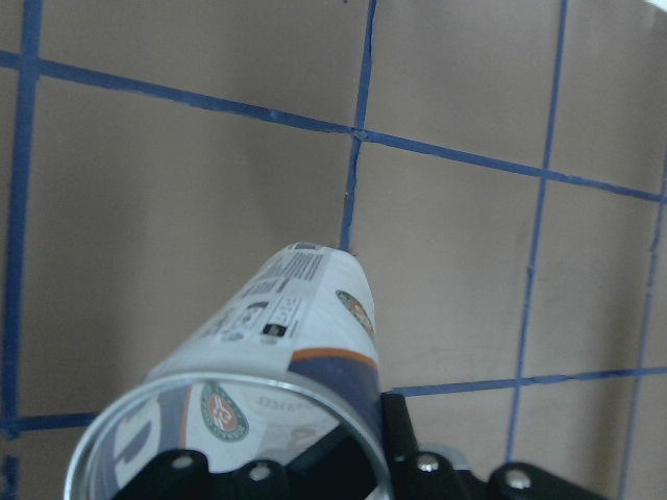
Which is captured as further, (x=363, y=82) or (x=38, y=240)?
(x=363, y=82)

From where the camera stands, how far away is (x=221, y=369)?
157 mm

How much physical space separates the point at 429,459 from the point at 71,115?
0.320m

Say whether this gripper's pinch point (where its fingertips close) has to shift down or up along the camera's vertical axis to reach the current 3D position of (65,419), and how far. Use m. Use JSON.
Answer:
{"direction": "down", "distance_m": 0.062}

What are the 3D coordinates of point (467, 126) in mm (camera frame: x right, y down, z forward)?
(129, -122, 481)

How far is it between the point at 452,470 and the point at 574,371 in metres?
0.569

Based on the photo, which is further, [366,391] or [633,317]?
[633,317]

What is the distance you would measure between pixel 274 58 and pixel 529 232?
0.335 metres

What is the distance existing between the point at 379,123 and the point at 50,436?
356 mm

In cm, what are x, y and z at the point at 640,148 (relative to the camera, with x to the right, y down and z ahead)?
(38.8, -12.9, 61.7)

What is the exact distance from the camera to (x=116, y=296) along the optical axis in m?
0.347

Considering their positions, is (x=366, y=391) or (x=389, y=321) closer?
(x=366, y=391)

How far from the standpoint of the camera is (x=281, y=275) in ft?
0.798

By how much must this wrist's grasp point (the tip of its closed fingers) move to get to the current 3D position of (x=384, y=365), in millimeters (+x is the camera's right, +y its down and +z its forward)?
(32, 53, 304)

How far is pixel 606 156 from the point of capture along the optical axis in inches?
23.09

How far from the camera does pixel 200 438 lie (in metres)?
0.203

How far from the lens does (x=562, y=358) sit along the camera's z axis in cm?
58.8

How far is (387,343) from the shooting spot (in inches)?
18.23

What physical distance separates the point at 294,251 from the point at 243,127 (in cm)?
14.0

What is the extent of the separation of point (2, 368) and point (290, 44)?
0.313 m

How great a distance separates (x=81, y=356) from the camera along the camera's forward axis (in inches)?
13.40

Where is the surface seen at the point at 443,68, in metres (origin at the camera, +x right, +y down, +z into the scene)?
(0.100, -0.173, 0.460)

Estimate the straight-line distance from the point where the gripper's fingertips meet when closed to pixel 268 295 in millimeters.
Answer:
75

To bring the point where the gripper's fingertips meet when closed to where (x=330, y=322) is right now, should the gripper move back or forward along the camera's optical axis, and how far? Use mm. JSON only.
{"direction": "forward", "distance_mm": 40}

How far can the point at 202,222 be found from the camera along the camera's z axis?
0.370m

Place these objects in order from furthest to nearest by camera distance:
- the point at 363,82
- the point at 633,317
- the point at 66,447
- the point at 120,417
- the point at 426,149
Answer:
the point at 633,317, the point at 426,149, the point at 363,82, the point at 66,447, the point at 120,417

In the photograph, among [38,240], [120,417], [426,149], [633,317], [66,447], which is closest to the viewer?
[120,417]
